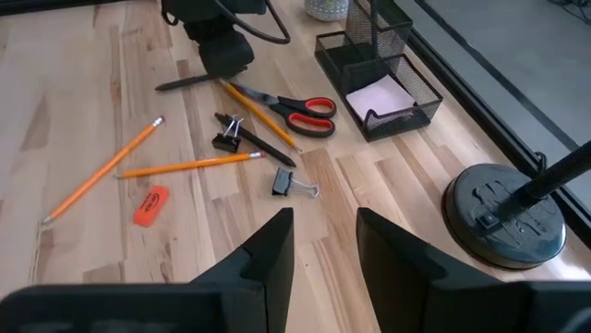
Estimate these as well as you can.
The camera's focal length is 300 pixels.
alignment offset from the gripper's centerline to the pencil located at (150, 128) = left 21.6 cm; down 3.8 cm
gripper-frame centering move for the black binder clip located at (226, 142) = left 10.9 cm; down 5.3 cm
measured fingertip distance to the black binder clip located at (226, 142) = 30.9 cm
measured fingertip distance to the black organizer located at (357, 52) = 43.4 cm
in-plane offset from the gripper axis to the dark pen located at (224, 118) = left 11.8 cm; down 2.8 cm
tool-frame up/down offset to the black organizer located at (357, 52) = up 6.0 cm
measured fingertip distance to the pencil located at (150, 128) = 37.5 cm
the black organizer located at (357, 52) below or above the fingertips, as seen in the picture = above
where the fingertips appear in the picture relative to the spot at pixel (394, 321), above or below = above
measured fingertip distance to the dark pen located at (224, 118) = 34.3 cm
